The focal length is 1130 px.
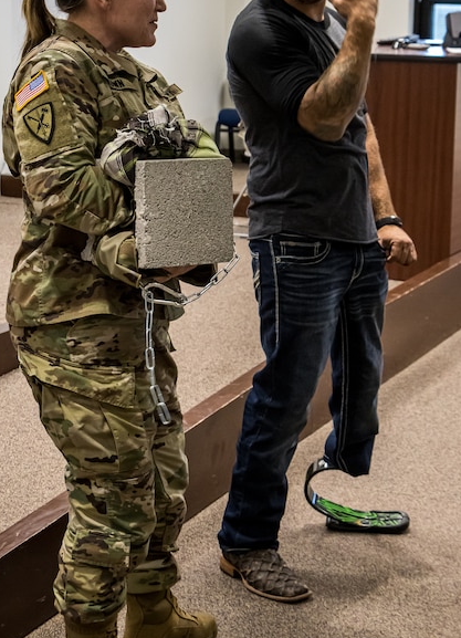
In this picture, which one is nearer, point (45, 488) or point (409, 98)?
point (45, 488)

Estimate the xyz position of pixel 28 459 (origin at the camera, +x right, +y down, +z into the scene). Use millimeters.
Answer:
(-554, 384, 3096)

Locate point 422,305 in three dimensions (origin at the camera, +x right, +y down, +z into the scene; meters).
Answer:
(0.71, -0.05, 4.19)

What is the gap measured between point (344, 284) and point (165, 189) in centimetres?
73

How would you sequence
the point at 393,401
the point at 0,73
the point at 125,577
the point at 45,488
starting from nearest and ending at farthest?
the point at 125,577, the point at 45,488, the point at 393,401, the point at 0,73

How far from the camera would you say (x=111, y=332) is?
71.0 inches

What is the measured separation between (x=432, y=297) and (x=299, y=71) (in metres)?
2.25

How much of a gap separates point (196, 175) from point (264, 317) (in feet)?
2.17

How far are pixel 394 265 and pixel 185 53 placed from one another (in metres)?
4.24

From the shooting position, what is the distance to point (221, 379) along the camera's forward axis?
3.81 metres

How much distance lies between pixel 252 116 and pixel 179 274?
0.62 m

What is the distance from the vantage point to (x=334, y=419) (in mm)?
2532

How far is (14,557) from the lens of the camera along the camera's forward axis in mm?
2156

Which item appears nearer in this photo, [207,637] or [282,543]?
[207,637]

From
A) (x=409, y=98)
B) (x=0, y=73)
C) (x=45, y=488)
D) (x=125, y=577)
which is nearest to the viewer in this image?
(x=125, y=577)

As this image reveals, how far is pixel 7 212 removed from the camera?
263 inches

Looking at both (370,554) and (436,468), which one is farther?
(436,468)

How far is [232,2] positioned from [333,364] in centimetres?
724

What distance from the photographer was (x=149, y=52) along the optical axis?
8.21 metres

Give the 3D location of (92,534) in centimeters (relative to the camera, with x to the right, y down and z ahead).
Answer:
(-22, 35, 183)

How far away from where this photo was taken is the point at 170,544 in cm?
204

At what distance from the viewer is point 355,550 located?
2677 millimetres

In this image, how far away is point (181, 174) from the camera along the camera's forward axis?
66.6 inches
